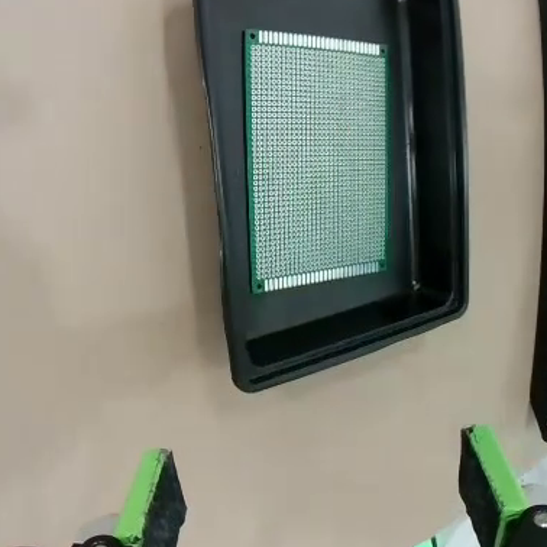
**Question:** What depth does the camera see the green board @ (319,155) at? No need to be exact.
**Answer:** I'd say 10 inches.

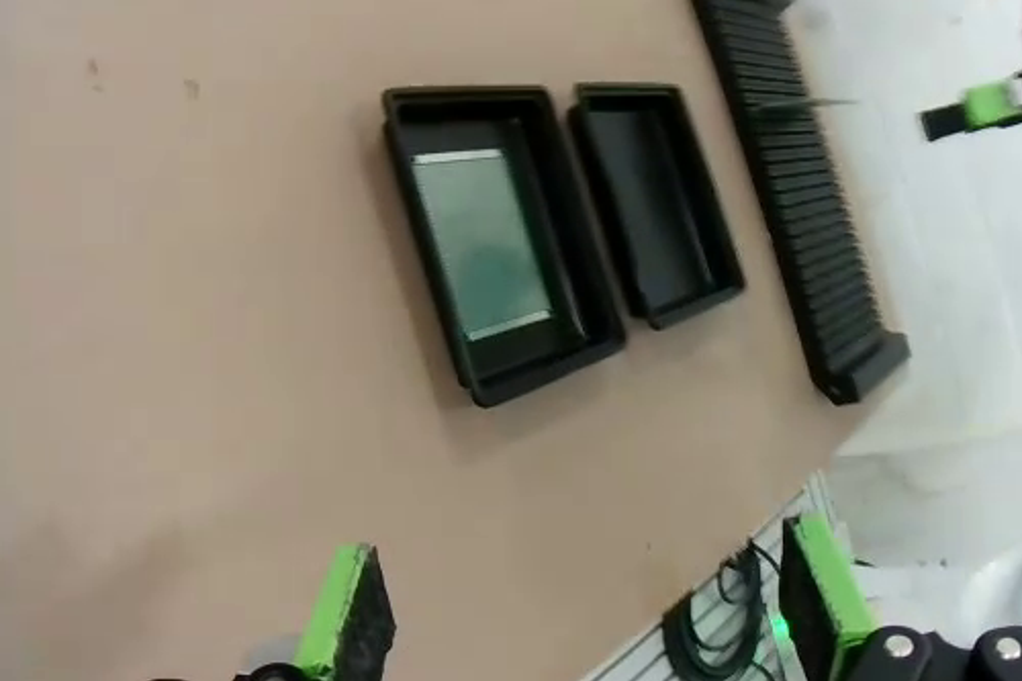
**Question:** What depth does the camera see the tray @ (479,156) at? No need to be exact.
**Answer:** I'd say 19 inches.

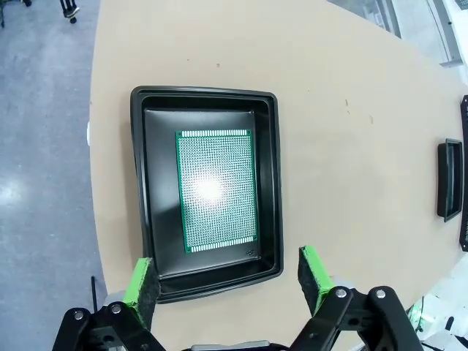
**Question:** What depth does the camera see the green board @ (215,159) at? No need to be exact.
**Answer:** I'd say 10 inches.

